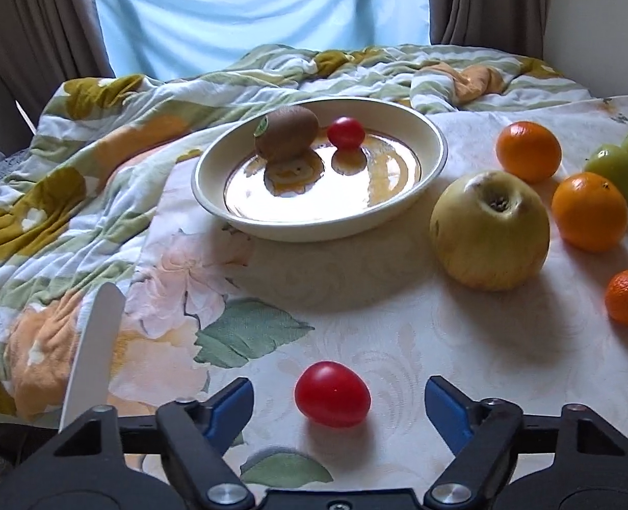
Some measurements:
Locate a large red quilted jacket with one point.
I don't see the large red quilted jacket anywhere in the frame.
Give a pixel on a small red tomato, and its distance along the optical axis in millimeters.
345,132, 303 mm
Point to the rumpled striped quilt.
59,186
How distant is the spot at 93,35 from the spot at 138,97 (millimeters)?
About 590 mm.
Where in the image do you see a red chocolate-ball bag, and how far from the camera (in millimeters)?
I'd need a view that shows the red chocolate-ball bag, and this one doesn't.
